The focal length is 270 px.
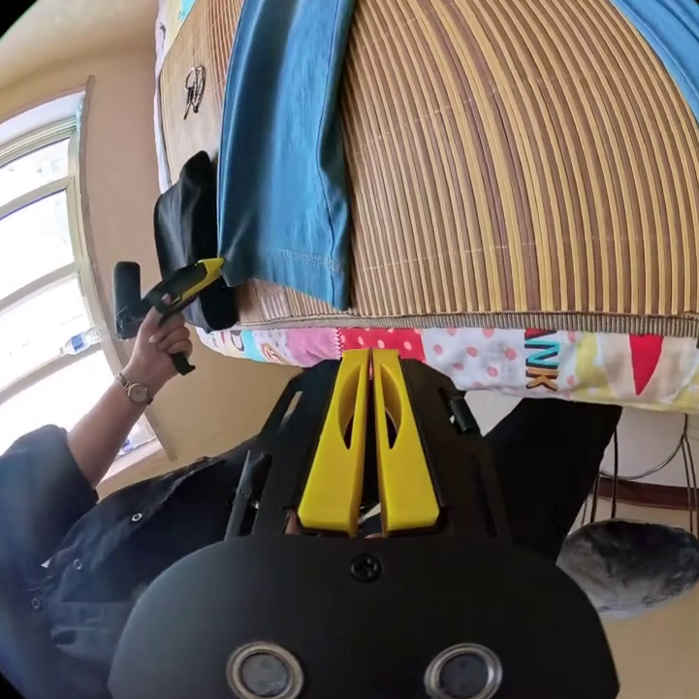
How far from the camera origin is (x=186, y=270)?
1.059 feet

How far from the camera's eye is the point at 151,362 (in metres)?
0.33

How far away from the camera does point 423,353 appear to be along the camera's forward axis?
214 mm

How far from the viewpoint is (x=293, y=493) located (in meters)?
0.06

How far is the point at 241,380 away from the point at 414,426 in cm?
142.8

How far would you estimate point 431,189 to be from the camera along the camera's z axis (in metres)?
0.16

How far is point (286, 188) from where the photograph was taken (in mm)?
252

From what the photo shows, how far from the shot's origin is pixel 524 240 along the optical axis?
0.427ft

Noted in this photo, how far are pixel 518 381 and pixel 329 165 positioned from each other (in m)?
0.22

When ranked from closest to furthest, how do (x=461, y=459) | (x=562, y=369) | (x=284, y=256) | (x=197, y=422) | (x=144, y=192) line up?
(x=461, y=459) < (x=562, y=369) < (x=284, y=256) < (x=144, y=192) < (x=197, y=422)

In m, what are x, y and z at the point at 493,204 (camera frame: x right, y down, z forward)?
(0.085, -0.088, 0.135)

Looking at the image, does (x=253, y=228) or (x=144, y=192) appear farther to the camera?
(x=144, y=192)

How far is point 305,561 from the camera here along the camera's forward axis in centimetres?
4.4

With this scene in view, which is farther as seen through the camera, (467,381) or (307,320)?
(307,320)

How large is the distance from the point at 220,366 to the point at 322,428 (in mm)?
1374

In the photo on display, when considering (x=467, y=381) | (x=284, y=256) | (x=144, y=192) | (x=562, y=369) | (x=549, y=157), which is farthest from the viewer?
(x=144, y=192)

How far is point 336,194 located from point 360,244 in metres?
0.05

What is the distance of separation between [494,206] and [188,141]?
60.2cm

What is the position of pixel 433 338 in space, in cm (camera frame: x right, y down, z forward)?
(6.4, -0.8, 20.1)

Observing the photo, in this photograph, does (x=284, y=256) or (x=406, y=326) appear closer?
(x=406, y=326)

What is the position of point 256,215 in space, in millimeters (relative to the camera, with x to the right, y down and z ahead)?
(-116, -165, 304)

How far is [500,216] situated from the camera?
0.14 meters

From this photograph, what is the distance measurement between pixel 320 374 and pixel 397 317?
0.13 m
